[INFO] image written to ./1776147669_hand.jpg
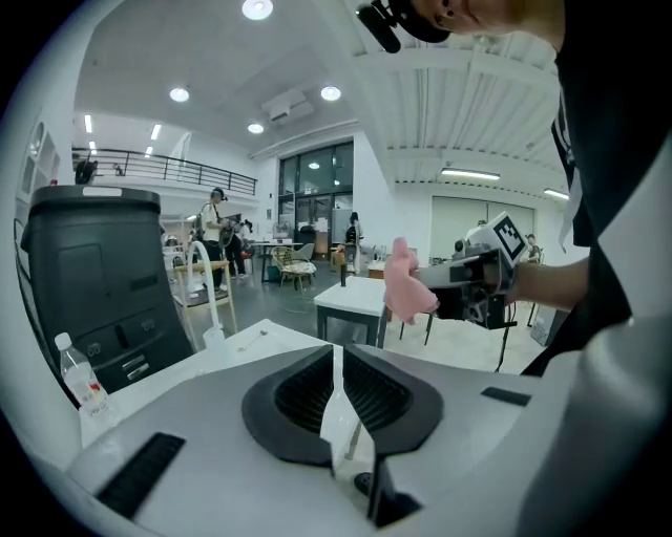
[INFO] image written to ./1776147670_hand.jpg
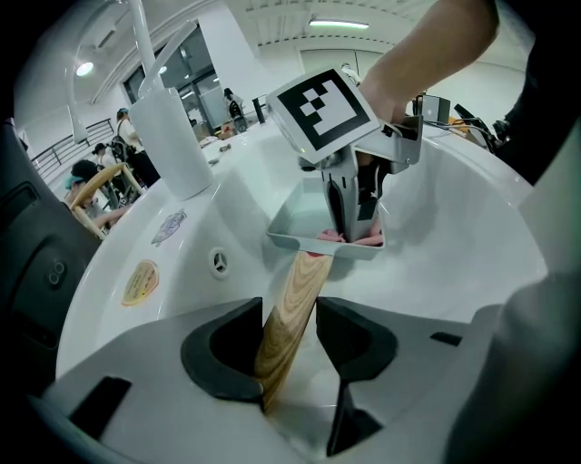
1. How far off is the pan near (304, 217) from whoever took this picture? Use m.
0.23m
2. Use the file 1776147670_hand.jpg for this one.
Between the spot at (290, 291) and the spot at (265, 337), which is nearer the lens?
the spot at (265, 337)
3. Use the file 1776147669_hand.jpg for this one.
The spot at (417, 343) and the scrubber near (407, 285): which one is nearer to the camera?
the scrubber near (407, 285)
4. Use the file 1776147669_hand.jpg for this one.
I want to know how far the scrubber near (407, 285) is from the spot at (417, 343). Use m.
1.81m
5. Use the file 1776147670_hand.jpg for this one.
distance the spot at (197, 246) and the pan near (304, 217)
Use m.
0.17m
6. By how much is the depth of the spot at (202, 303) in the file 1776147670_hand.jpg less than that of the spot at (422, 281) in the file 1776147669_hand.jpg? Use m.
0.10m
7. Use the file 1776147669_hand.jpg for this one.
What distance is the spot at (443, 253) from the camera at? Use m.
4.60m
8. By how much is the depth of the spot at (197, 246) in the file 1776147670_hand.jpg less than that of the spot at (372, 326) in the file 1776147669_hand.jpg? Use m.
0.78m
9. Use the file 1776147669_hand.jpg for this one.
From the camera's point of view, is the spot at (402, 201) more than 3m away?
yep
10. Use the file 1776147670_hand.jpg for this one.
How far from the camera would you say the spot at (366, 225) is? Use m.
0.14m
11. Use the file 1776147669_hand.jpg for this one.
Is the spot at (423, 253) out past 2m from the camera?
yep
